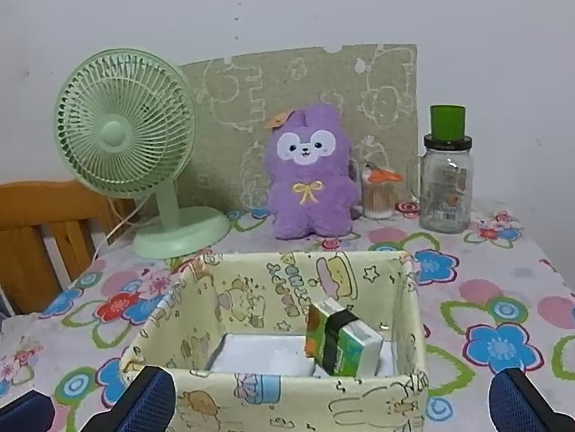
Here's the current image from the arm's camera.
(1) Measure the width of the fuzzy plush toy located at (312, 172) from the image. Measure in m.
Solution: The fuzzy plush toy located at (312, 172): about 0.125 m.
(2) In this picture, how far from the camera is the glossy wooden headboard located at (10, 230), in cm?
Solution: Somewhere near 74.6 cm.
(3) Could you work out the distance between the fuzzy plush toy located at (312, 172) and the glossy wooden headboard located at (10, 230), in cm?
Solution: 77.8 cm or so.
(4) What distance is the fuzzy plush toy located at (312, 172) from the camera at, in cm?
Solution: The depth is 57.6 cm.
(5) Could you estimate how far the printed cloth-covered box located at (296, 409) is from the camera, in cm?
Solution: Around 22.2 cm.
